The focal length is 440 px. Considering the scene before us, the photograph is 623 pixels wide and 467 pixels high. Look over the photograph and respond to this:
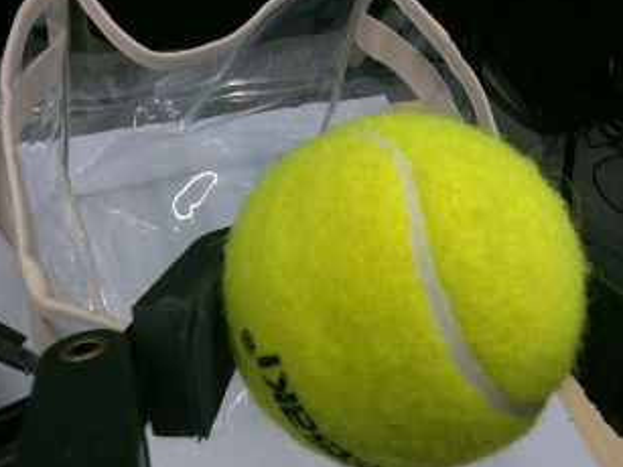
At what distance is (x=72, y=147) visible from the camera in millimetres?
422

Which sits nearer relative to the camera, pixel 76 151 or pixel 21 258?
pixel 21 258

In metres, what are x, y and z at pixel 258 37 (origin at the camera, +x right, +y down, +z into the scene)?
(-0.033, -0.124, 0.281)

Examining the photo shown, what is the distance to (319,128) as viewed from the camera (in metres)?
0.477

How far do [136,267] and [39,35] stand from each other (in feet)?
0.606

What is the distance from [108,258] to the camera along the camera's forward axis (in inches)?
14.98

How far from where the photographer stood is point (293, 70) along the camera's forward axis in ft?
1.258

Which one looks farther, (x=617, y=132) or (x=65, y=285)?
(x=617, y=132)

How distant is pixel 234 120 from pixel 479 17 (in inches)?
45.85

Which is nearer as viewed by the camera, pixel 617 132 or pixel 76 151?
pixel 76 151

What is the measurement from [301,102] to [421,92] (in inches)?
7.55

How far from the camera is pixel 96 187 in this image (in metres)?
0.405

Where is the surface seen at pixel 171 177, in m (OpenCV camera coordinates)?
(-0.129, -0.052, 0.425)

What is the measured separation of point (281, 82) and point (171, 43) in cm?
99.2

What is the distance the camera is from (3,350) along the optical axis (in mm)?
246

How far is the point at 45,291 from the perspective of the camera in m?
0.143

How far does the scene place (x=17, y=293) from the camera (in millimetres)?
356
